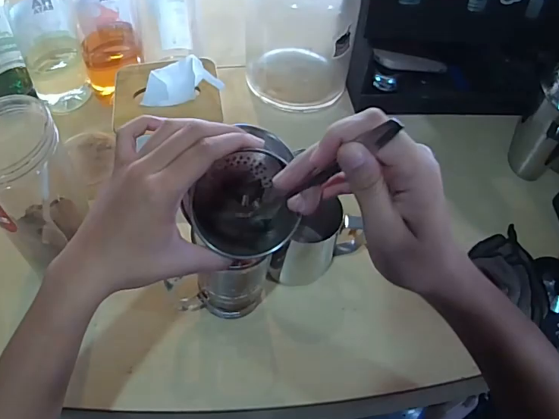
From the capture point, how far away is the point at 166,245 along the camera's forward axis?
0.28 meters

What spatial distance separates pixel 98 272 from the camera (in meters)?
0.28

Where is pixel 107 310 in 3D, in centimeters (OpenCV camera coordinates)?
(-17.4, 10.8, 45.5)

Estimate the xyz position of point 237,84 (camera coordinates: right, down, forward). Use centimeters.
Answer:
(-5.7, -17.9, 65.6)

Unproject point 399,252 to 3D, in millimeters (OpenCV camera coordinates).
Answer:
(65, 23, 243)

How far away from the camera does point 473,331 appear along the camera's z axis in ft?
0.91

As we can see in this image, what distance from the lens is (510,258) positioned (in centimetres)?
51.7

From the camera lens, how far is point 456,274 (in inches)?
10.00

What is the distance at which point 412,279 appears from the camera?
252 millimetres

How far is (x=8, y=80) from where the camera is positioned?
0.57 m

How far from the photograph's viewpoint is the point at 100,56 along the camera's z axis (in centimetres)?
59.5

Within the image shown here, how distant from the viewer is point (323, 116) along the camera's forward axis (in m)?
0.64
